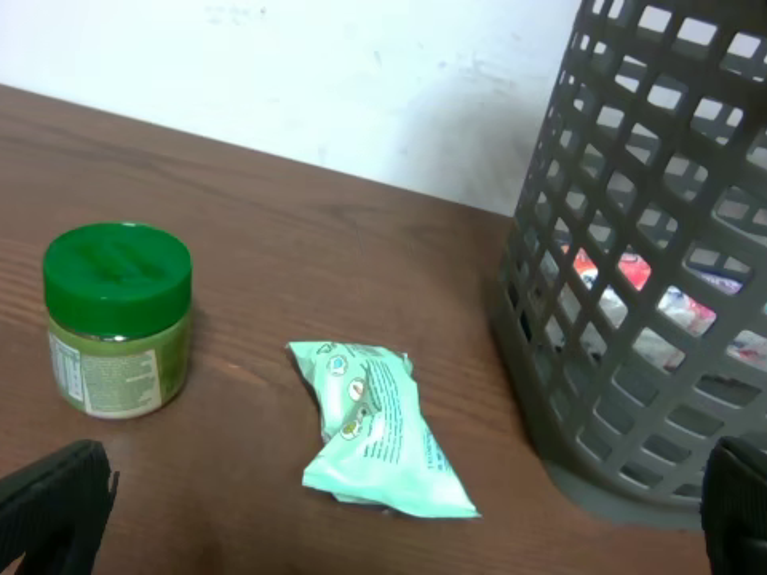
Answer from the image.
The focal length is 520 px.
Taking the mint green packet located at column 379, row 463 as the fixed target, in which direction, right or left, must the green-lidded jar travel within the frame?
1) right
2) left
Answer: 1
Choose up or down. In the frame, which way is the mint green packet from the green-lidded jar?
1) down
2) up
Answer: 1
